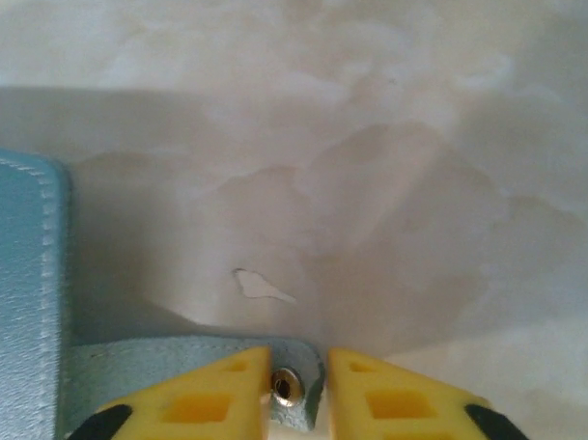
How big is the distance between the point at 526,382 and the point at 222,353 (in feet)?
0.255

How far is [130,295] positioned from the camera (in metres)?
0.098

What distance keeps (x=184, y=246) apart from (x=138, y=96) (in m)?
0.038

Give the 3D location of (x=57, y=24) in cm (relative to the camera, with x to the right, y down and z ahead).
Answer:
(-5.7, -4.7, 9.1)

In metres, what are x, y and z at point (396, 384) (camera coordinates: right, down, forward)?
(0.019, 0.031, 0.071)

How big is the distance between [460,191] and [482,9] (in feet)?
0.136

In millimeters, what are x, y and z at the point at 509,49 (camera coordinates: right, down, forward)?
(49, -39, 86)

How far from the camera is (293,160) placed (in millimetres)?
92

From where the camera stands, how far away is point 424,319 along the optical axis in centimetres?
9.5

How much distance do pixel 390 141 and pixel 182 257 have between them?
5.9cm

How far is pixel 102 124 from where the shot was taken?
94 millimetres

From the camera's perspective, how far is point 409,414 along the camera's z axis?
0.071 meters

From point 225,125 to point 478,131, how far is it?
0.197ft

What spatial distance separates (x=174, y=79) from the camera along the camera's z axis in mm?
91

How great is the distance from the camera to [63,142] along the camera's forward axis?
95mm

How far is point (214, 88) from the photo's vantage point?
9.1cm

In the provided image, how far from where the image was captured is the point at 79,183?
96 millimetres
